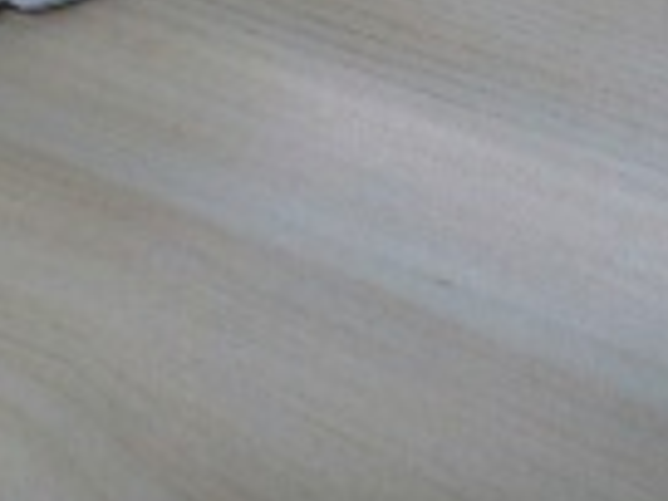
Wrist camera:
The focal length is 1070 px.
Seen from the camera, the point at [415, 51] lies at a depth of 164 millimeters.
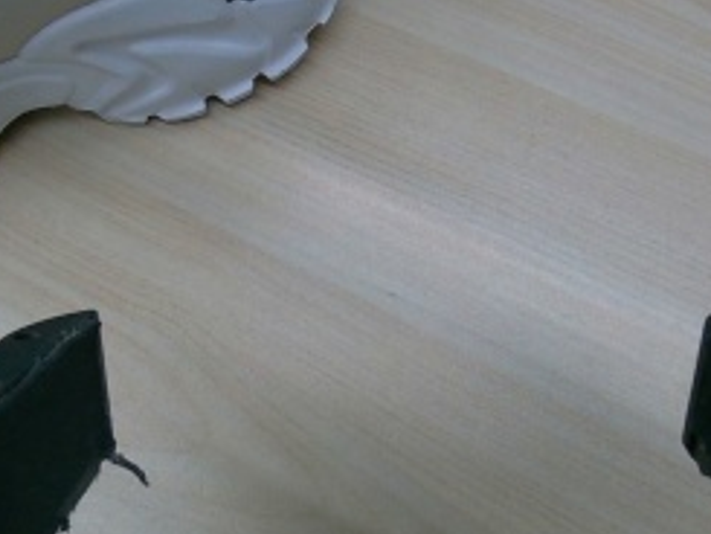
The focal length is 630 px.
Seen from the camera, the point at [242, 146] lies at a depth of 173 millimeters.
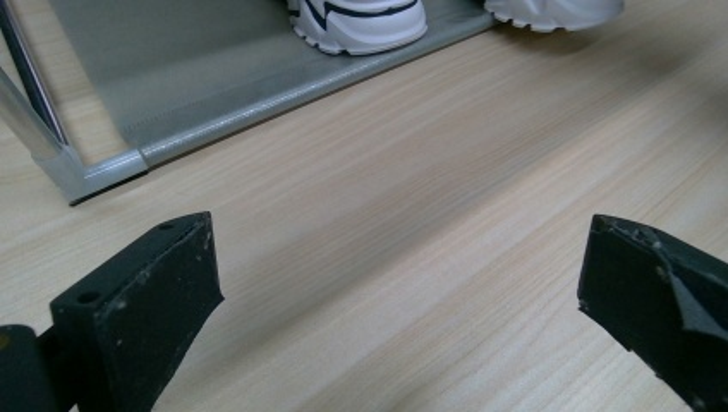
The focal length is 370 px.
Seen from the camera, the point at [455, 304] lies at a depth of 160 millimeters.
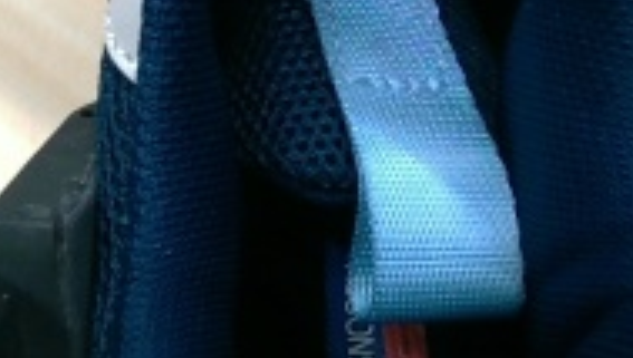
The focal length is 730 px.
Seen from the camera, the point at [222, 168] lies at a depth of 77 millimeters.
